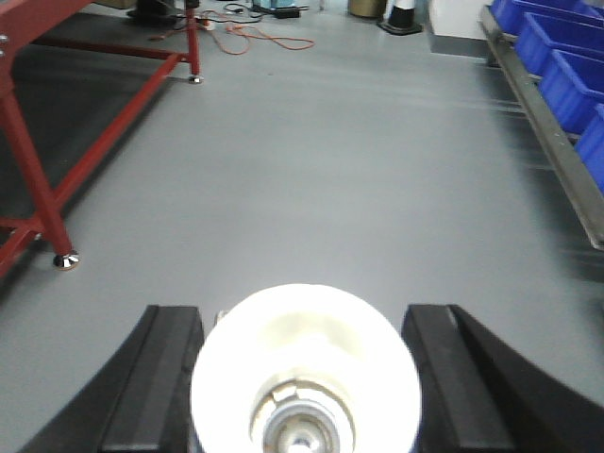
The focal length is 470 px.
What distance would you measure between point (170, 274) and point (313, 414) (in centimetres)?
147.5

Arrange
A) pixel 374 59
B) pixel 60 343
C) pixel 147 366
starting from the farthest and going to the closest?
pixel 374 59, pixel 60 343, pixel 147 366

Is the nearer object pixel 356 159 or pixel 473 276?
pixel 473 276

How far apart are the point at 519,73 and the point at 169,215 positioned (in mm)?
1580

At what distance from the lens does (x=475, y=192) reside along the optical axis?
6.282 feet

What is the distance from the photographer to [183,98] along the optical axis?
232.5 cm

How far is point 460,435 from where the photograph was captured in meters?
0.085

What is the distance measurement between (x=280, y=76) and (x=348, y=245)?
50.06 inches

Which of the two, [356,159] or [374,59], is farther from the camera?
[374,59]

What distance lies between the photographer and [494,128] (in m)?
2.281

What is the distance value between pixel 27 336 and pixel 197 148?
0.988 m

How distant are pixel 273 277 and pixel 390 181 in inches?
27.66

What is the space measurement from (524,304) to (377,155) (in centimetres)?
86.5

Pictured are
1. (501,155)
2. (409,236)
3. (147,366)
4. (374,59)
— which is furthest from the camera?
(374,59)

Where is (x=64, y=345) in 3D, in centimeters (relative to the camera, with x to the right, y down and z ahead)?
(-66.0, 37.5, 130.6)

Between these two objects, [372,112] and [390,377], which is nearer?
[390,377]

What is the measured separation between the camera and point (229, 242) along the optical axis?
5.325 ft

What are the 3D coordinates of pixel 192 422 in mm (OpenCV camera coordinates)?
(-24, 46, 103)

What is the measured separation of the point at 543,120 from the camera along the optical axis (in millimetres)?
1765

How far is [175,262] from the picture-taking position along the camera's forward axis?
154.3 centimetres

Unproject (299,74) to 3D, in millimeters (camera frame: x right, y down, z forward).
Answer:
(-15, -759, 2585)

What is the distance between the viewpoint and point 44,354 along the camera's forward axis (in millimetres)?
1285

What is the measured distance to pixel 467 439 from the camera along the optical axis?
0.085 m
